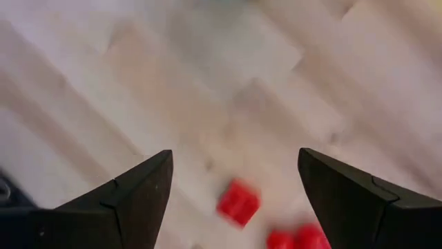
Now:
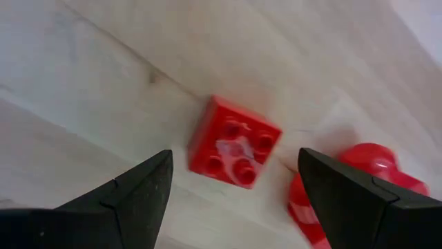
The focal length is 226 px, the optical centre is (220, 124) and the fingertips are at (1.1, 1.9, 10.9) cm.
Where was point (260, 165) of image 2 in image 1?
[249, 217]
